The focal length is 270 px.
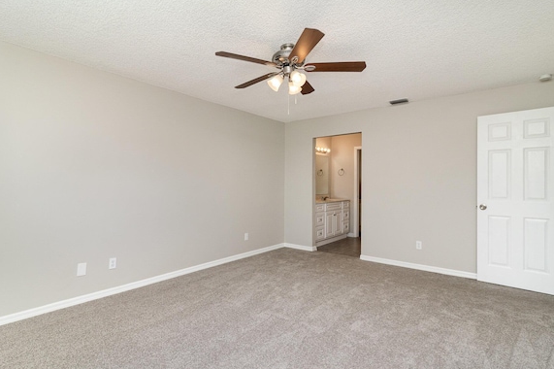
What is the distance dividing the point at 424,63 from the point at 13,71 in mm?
3925

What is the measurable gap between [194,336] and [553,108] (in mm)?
4370

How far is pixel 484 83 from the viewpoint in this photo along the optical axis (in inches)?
133

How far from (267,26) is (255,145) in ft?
9.28

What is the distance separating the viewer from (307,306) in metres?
2.77

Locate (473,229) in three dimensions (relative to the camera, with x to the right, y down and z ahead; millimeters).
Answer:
(2621, 600, 3658)

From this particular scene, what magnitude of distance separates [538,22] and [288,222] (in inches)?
170

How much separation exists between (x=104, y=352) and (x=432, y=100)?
4694mm

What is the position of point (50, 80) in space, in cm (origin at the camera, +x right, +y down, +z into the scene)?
(-222, -103, 270)

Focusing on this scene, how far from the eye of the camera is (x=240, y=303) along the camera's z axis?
283 cm

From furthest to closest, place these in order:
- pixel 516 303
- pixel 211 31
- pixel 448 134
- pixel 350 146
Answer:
pixel 350 146
pixel 448 134
pixel 516 303
pixel 211 31

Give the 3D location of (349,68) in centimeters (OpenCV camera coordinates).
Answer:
(59, -94, 224)

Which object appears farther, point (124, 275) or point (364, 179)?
point (364, 179)

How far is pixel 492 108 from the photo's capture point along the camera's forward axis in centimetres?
356

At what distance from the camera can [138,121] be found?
3337 millimetres

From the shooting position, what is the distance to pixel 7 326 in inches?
92.7

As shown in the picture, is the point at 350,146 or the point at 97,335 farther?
the point at 350,146

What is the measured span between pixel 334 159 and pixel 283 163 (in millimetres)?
1919

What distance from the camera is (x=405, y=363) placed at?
1867 millimetres

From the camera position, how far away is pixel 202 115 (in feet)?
13.3

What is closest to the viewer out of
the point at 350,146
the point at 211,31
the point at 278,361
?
the point at 278,361

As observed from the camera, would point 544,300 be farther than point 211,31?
Yes

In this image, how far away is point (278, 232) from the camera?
5423 millimetres
